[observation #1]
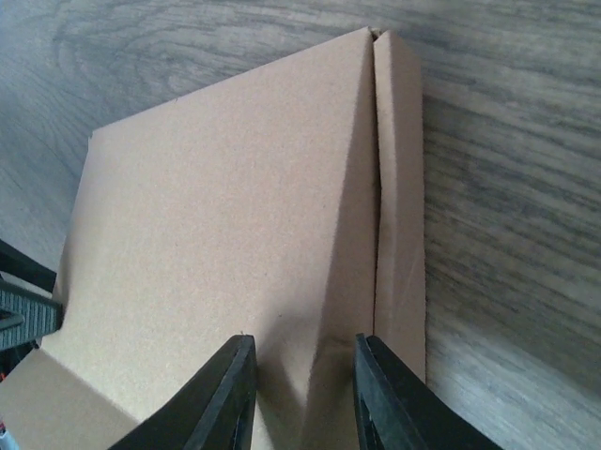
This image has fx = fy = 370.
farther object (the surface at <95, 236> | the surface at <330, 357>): surface at <95, 236>
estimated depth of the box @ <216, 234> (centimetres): 12.7
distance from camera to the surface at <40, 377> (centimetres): 18.5
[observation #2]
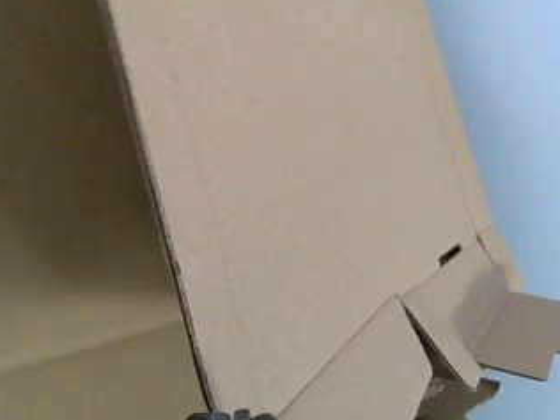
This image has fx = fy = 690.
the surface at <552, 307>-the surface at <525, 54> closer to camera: surface at <552, 307>
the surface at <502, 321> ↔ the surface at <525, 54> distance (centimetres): 19.3
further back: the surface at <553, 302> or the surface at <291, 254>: surface at <553, 302>
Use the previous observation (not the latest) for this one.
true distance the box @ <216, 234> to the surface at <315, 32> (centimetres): 10.4
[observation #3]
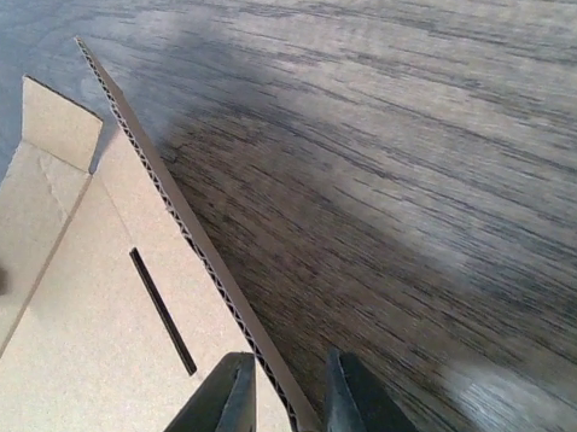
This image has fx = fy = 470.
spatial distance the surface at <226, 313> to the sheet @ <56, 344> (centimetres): 10.6
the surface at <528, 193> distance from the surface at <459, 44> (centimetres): 3.5
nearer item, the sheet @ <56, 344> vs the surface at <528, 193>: surface at <528, 193>
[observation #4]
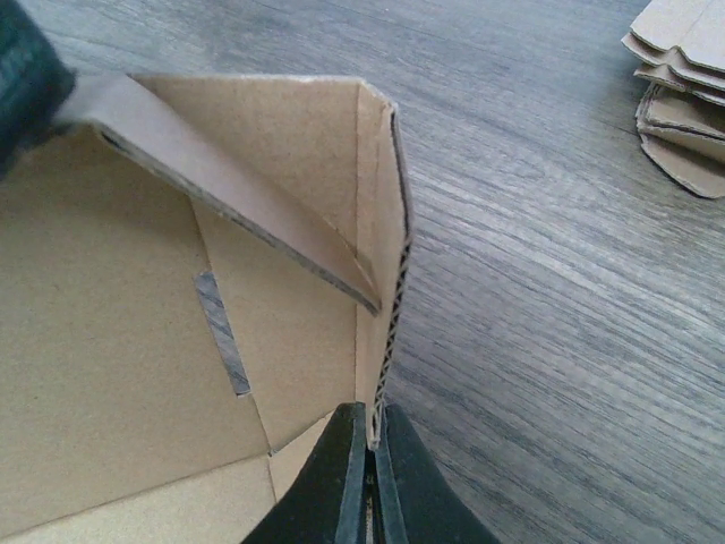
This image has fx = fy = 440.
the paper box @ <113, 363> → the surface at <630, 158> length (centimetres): 27.1
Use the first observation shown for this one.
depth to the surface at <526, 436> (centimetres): 11.2
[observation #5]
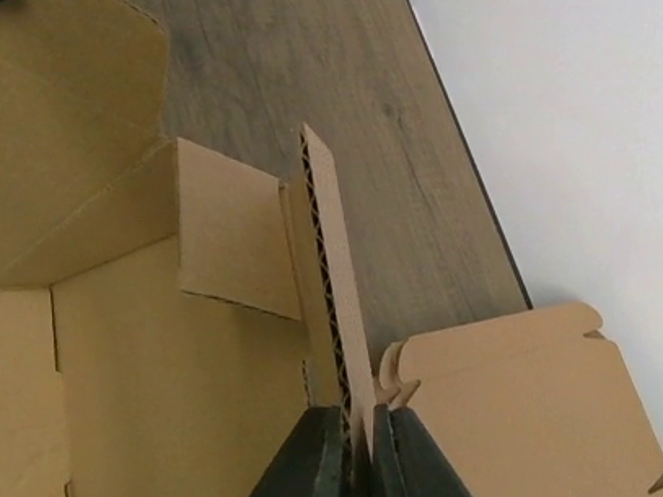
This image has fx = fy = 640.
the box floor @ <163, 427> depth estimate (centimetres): 18.7
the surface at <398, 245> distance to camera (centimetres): 50.3
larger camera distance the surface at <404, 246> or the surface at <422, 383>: surface at <404, 246>
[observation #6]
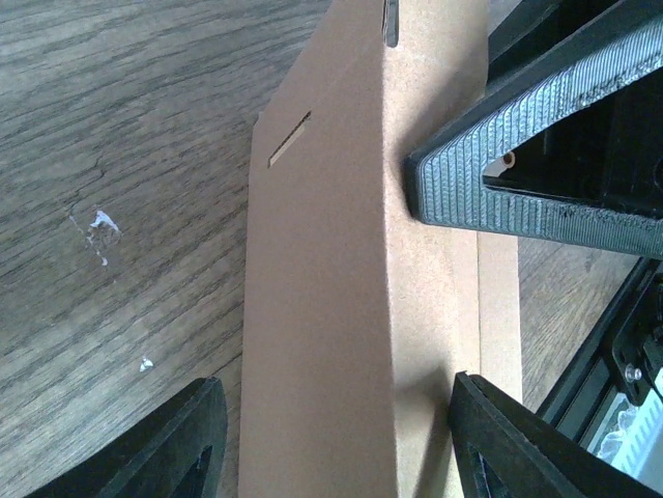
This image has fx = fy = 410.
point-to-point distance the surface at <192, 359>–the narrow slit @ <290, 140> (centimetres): 10.8
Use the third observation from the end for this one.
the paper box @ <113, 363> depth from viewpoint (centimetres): 9.8
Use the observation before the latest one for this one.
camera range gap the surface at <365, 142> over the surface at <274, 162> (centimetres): 7.1
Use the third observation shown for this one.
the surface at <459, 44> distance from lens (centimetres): 9.8
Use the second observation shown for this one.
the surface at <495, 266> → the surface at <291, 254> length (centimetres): 21.5
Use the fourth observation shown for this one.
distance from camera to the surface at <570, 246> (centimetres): 21.1
